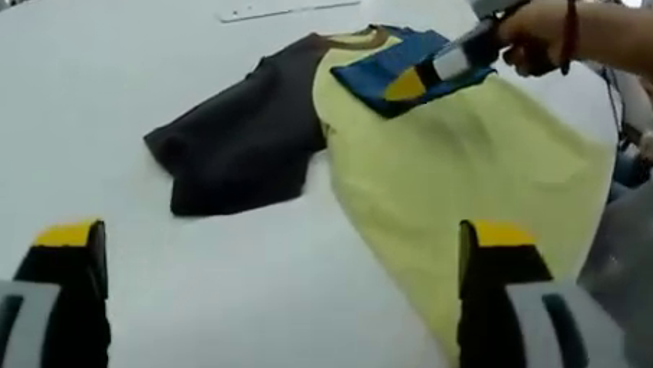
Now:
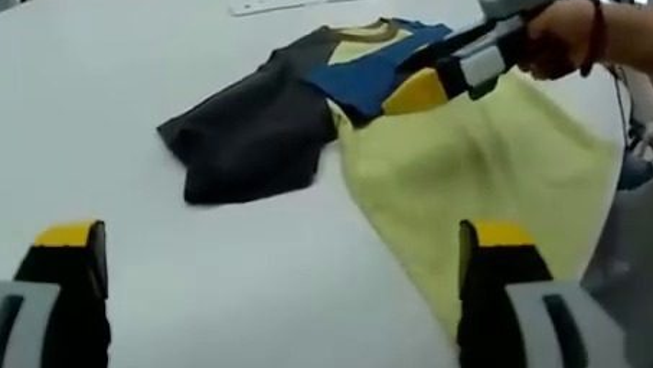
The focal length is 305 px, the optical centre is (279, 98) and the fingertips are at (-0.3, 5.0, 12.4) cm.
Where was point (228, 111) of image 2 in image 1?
[215, 121]
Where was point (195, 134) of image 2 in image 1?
[182, 144]
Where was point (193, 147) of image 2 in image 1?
[180, 158]
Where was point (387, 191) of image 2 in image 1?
[376, 199]
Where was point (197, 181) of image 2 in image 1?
[184, 192]
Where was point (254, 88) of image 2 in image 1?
[242, 97]
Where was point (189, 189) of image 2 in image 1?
[176, 201]
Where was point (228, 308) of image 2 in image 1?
[218, 318]
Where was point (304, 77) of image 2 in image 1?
[293, 85]
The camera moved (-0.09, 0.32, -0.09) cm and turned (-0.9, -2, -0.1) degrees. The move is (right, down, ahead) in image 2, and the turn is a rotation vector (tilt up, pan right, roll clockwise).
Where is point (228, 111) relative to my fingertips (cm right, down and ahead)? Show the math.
In image 1: (215, 121)
Lens distortion: small
Without the rotation = (215, 121) rotated by (0.9, 2, 0.1) degrees = (226, 116)
Disparity in y = 116 − 111 = 5 px, too small to triangulate
Depth by eye ≈ 27.9 cm
Right of the camera = (x − centre x) × depth ÷ focal length = (228 − 279) × 27.9 ÷ 305 = -4.7 cm
Down from the camera = (y − centre y) × depth ÷ focal length = (111 − 98) × 27.9 ÷ 305 = 1.2 cm
Offset = (right, down, depth) − fingertips = (-4.7, 1.2, 27.9) − (-0.3, 5.0, 12.4) = (-4.4, -3.8, 15.5) cm
Between the fingers? no
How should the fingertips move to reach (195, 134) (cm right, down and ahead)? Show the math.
In image 1: (182, 144)
Lens distortion: small
Without the rotation = (182, 144) rotated by (0.9, 2, 0.1) degrees = (194, 139)
Disparity in y = 139 − 134 = 5 px, too small to triangulate
Depth by eye ≈ 24.2 cm
Right of the camera ≈ -6.9 cm
Down from the camera ≈ 3.0 cm
Offset = (right, down, depth) − fingertips = (-6.9, 3.0, 24.2) − (-0.3, 5.0, 12.4) = (-6.6, -2.0, 11.8) cm
Between the fingers? no
